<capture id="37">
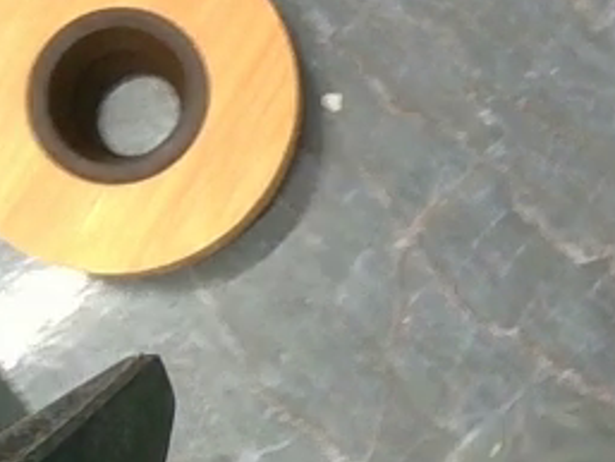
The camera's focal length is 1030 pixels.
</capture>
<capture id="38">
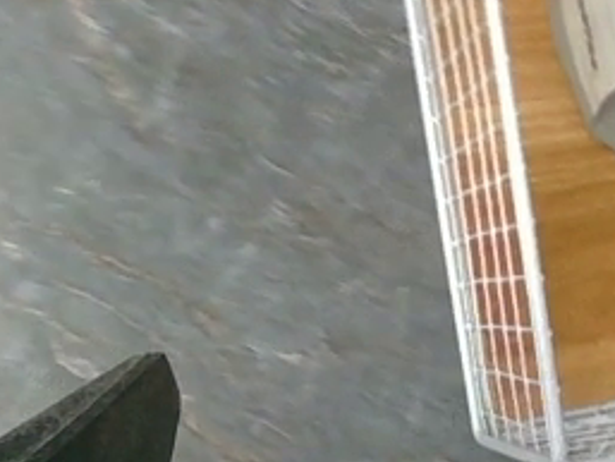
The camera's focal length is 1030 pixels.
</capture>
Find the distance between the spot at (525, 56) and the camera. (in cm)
roughly 32.5 cm
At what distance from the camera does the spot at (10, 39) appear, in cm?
roughly 31.4 cm
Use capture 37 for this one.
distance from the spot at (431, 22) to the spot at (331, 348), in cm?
roughly 12.3 cm
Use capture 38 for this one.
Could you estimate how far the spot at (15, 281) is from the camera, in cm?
roughly 30.7 cm
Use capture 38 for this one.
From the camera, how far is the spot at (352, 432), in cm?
roughly 31.0 cm
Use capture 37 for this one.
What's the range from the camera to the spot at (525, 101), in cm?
roughly 36.6 cm
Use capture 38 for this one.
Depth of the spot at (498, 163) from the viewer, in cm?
roughly 29.1 cm
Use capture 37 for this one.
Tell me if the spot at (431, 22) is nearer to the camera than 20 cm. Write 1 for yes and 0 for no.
0
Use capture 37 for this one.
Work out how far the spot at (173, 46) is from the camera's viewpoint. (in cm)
roughly 35.9 cm
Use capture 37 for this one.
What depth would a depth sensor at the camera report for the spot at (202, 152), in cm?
roughly 35.1 cm
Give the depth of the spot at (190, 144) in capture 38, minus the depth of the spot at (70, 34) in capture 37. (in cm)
-4.9 cm
